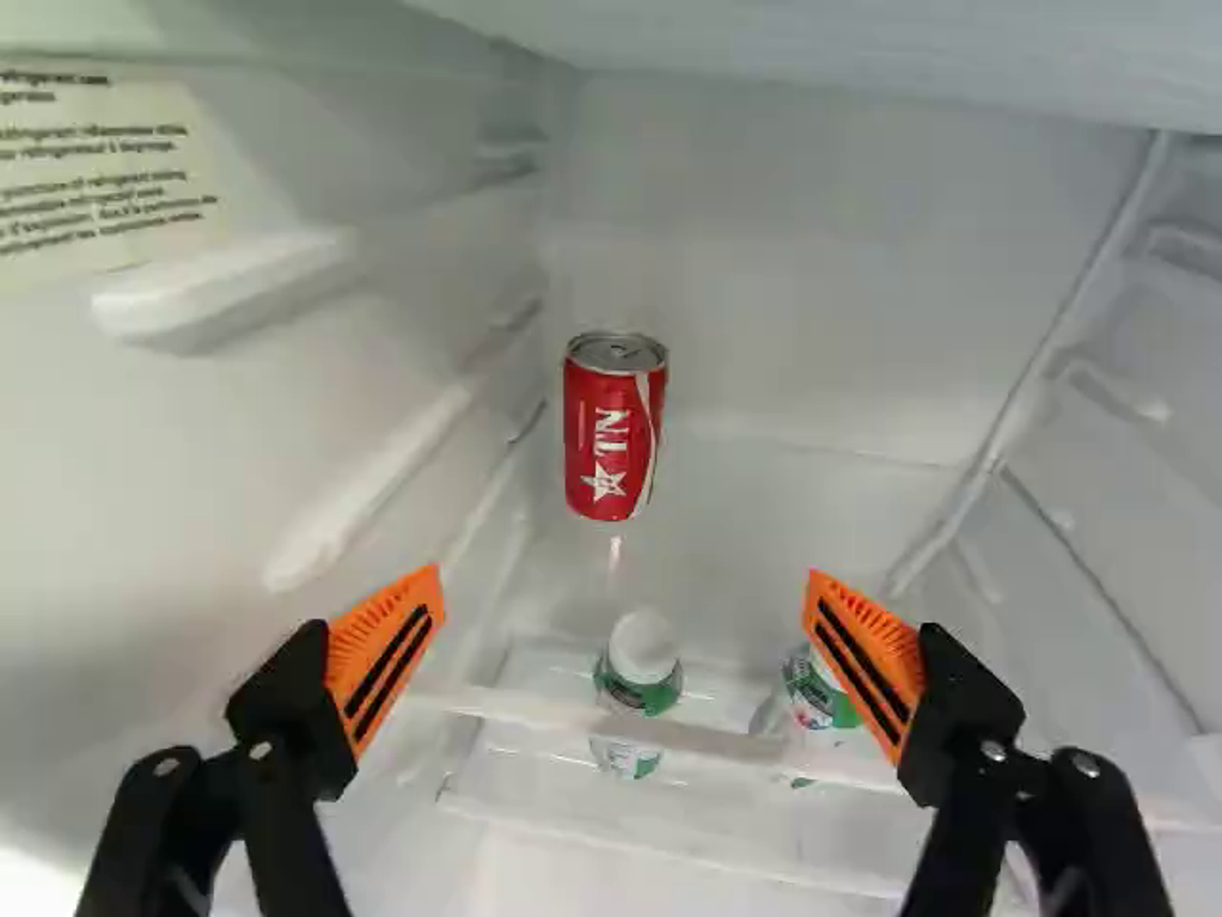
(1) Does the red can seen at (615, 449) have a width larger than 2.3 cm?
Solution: Yep.
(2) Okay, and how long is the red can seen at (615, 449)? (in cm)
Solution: About 11.0 cm.
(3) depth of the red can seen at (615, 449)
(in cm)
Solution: About 24.9 cm.
